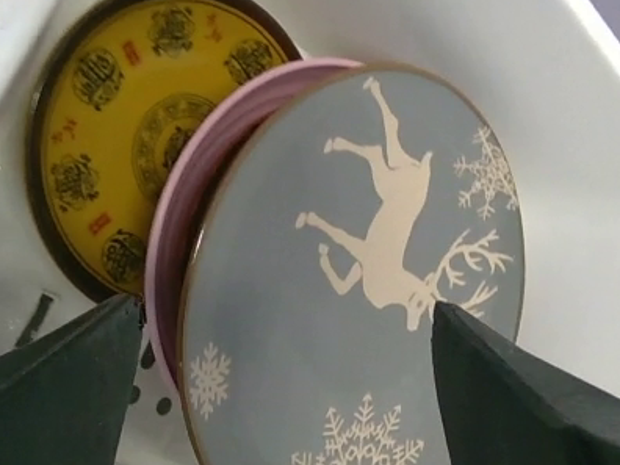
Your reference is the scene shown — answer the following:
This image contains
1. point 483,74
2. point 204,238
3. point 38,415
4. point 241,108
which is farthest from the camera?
point 483,74

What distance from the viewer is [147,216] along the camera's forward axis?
0.841 ft

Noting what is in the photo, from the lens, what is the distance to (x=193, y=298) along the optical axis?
208 mm

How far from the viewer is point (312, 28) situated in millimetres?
326

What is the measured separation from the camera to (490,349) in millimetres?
108

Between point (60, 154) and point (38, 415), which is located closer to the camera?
point (38, 415)

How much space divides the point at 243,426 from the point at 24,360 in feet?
0.458

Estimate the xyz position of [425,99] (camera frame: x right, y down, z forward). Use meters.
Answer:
(0.051, -0.059, 0.274)

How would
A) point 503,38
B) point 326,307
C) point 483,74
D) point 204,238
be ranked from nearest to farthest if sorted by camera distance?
1. point 204,238
2. point 326,307
3. point 503,38
4. point 483,74

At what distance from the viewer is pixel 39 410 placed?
9.4cm

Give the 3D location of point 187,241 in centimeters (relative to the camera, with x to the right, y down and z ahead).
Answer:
(-4.4, 0.3, 22.2)

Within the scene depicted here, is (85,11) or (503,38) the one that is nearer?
(85,11)

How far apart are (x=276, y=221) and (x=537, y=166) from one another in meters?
0.203

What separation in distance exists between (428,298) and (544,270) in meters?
0.132

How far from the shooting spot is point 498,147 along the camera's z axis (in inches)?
12.40

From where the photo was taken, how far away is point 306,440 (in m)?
0.253

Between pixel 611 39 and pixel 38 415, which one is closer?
pixel 38 415

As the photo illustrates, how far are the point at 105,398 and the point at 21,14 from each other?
3.37 inches

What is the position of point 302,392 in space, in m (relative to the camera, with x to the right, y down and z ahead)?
(-0.003, 0.067, 0.254)

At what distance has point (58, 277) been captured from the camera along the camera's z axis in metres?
0.276

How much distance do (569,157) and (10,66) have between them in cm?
29.9

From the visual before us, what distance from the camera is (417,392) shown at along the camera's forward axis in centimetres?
30.0
